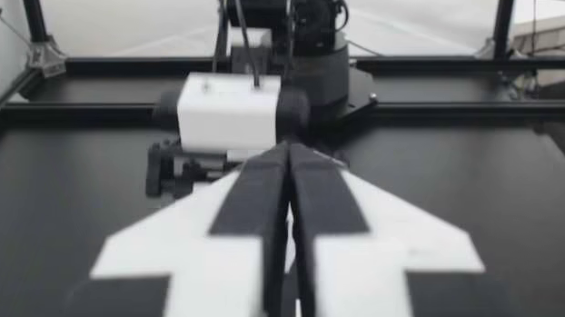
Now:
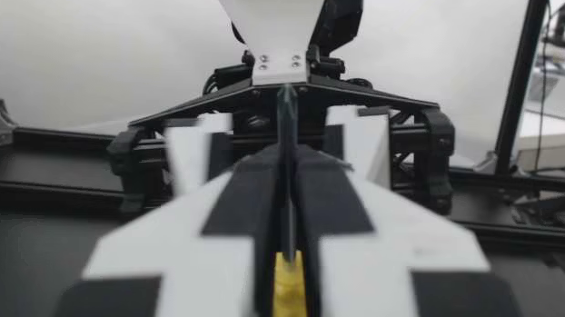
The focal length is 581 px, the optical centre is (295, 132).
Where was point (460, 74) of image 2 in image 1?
out of view
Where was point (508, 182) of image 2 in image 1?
[505, 65]
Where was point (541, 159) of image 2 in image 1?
[538, 41]
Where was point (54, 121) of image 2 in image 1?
[97, 49]
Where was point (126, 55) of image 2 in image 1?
out of view
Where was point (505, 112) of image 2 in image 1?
[500, 0]
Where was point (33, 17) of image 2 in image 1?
out of view
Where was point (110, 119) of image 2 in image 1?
[145, 42]
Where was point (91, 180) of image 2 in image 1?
[138, 96]
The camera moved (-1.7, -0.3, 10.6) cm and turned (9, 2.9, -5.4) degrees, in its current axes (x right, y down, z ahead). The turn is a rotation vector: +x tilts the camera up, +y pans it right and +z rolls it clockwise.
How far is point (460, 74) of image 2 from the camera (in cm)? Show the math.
In image 1: out of view, so can't triangulate
Depth ≈ 83.0 cm
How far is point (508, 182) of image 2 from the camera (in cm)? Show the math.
In image 1: (505, 65)
Lens distortion: small
With the camera's turn undone = (505, 65) rotated by (-9, -2.9, 5.4) degrees = (473, 175)
Parallax in x = 473 − 508 = -35 px
Pixels from centre = 473 − 295 = 178 px
Depth = (focal length × move right − pixels from centre × move ahead) ÷ parallax = (581 × (-1.7) − 178 × 10.6) ÷ (-35) = (-987.7 − 1886.8) ÷ (-35) = -2874.5 ÷ (-35) = 82.1 cm
